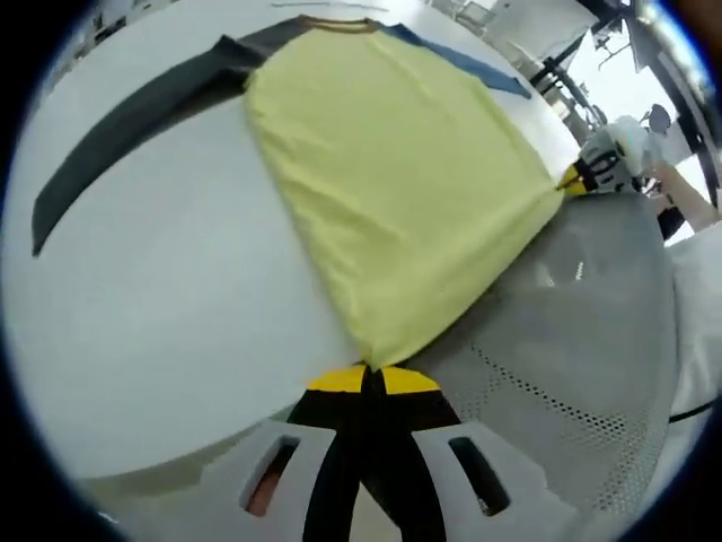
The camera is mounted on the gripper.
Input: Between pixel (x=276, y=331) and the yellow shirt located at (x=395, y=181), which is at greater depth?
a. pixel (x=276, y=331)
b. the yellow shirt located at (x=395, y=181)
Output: b.
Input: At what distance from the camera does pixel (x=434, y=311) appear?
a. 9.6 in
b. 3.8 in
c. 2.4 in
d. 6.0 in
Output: d.
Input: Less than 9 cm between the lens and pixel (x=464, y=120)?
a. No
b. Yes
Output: a.
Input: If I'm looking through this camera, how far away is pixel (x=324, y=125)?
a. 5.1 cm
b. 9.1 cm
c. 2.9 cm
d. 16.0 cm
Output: d.
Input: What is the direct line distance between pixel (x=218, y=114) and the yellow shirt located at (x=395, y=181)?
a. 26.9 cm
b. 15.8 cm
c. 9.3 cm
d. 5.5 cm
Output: b.
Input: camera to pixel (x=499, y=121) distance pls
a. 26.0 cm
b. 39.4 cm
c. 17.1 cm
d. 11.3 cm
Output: a.
